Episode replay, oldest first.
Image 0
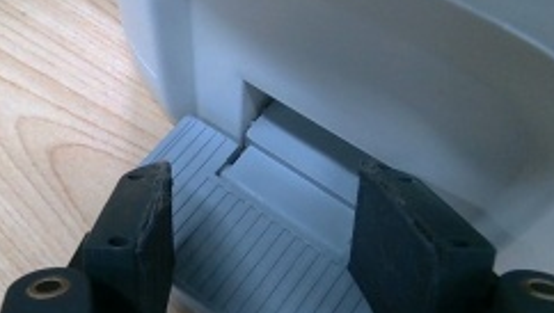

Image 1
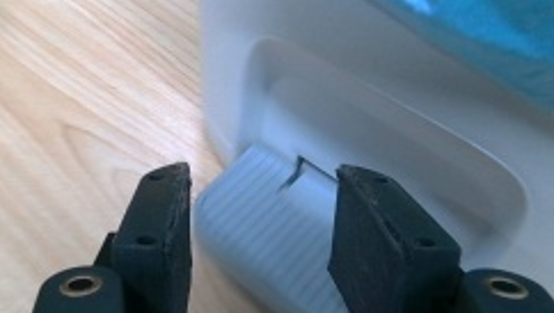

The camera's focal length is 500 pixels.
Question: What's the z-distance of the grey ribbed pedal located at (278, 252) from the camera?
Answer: Around 0.121m

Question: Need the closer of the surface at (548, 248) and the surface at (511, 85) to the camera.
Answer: The surface at (511, 85)

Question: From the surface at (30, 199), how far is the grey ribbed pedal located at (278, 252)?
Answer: Around 0.096m

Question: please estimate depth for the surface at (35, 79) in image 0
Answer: Around 0.142m

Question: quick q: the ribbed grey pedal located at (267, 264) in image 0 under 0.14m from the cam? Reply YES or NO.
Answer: YES

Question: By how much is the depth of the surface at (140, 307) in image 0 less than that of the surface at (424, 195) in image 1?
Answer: 0.044m

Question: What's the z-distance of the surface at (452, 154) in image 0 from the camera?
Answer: Around 0.083m

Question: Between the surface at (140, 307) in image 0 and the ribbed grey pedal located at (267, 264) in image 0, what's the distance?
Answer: Around 0.035m

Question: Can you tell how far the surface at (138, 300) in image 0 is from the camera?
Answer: Around 0.068m

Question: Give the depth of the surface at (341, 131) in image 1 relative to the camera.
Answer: Around 0.131m

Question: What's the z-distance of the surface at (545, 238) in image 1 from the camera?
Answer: Around 0.106m

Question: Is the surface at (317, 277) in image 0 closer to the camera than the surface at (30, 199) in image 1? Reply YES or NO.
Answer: YES

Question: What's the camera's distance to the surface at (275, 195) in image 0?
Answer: Around 0.107m

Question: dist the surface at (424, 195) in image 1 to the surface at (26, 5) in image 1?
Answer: Around 0.209m

